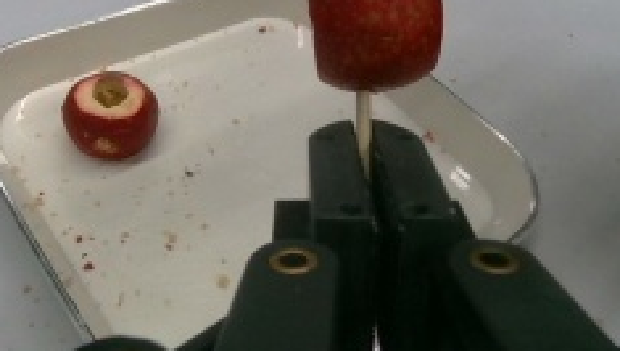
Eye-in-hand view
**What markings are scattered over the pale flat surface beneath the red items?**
Small brown and reddish specks

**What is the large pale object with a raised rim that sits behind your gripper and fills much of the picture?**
It is a white tray with a metallic edge.

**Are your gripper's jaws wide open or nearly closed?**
My gripper's jaws are nearly closed, pinching a thin stick.

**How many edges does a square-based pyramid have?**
A square-based pyramid has eight edges.

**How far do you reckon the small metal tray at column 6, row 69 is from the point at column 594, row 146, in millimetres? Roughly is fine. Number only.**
231

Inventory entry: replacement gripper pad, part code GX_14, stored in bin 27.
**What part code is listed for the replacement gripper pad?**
The part code listed is GX_14.

